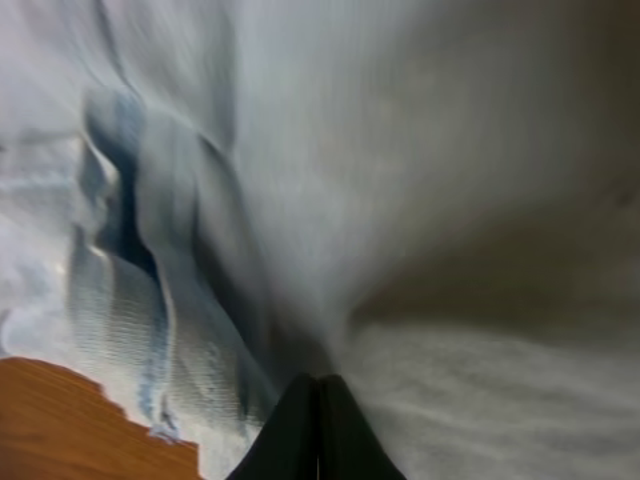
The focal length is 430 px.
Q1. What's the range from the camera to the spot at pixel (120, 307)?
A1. 127 mm

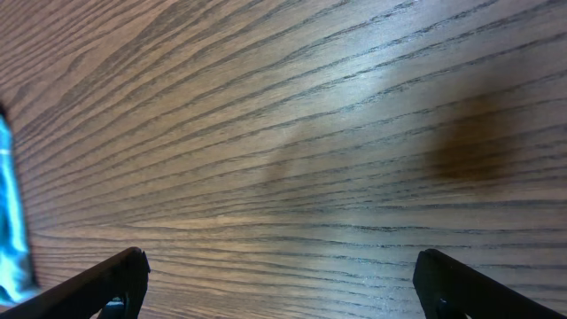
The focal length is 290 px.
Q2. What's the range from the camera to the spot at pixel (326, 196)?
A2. 143 mm

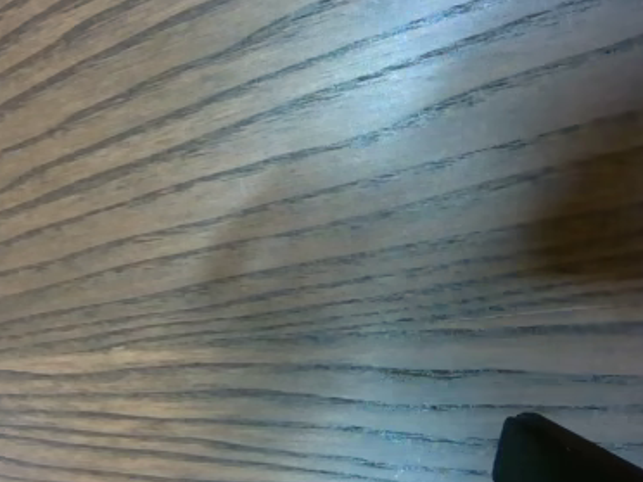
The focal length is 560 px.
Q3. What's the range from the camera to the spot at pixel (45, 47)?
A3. 146 mm

